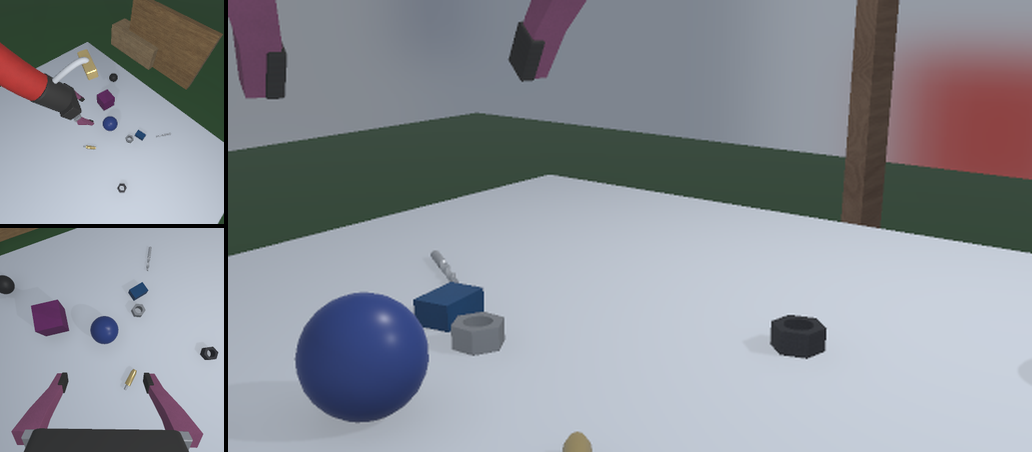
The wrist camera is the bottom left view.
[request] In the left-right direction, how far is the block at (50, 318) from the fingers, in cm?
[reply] Left: 10.4 centimetres
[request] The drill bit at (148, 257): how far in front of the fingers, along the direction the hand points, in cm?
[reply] 27.2 centimetres
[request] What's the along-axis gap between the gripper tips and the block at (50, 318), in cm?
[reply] 14.0 centimetres
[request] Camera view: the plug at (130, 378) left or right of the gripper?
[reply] Right
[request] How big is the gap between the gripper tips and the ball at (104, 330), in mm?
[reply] 125 millimetres
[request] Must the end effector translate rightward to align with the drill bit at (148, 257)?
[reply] Yes
